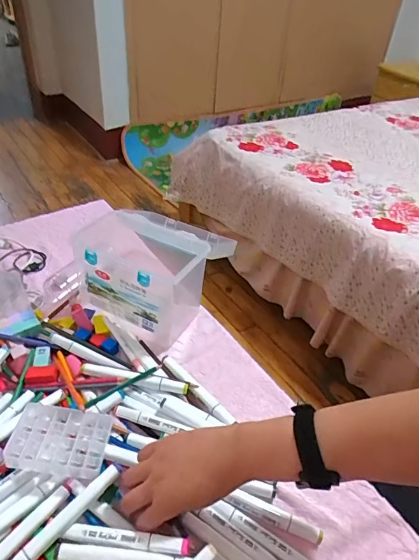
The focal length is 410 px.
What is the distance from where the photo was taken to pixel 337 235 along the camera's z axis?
42.78 inches

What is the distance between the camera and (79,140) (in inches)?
94.73

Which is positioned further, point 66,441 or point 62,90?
point 62,90

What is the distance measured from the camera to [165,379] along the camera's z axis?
1.932 feet

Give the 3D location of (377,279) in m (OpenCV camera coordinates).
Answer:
(0.412, -0.001, 1.010)

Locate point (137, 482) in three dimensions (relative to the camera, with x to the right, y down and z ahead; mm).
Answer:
(-76, 213, 436)

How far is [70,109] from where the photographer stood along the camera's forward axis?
244.3cm

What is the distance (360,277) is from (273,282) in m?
0.343

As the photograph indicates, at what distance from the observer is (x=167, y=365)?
62.8 centimetres

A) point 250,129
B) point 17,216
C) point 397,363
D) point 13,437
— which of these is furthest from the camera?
point 17,216

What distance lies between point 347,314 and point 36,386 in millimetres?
804

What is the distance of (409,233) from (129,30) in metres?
1.865

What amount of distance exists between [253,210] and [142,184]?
946 millimetres

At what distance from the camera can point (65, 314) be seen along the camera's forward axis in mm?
708

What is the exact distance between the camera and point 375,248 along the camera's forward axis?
0.998 m

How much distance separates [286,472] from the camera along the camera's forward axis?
387mm

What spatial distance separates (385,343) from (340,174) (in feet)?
1.885

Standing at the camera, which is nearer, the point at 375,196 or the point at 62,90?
the point at 375,196

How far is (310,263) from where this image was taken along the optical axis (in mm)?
1168

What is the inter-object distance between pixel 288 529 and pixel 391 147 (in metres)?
1.546

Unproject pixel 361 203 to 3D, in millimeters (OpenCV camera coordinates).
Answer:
(434, -218, 1183)

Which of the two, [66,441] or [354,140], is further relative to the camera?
[354,140]

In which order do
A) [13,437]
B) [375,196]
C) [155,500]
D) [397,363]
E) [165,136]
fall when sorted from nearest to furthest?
1. [155,500]
2. [13,437]
3. [397,363]
4. [375,196]
5. [165,136]
